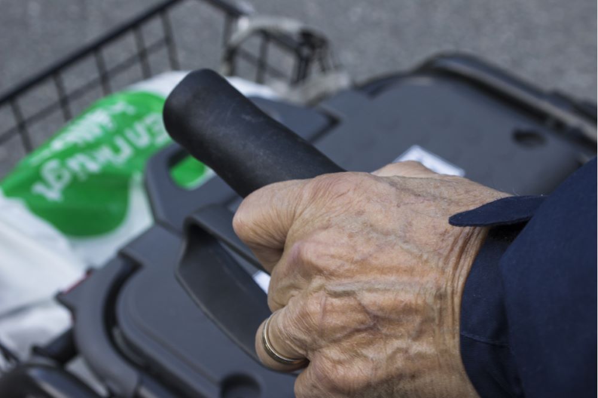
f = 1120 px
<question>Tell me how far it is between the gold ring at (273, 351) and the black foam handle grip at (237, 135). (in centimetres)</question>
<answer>8.8 cm</answer>
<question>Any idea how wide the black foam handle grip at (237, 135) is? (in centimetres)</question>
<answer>3.1 cm</answer>
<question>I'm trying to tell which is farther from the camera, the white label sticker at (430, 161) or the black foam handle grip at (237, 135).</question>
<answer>The white label sticker</answer>
